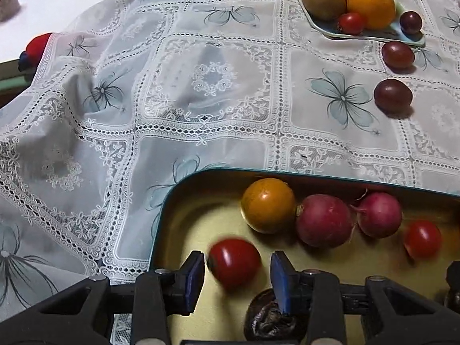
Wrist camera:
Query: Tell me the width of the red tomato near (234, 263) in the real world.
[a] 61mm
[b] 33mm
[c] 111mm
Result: [b]
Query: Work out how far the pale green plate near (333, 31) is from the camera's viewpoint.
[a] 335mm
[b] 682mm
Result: [a]
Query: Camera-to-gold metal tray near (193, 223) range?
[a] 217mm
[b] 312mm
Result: [a]
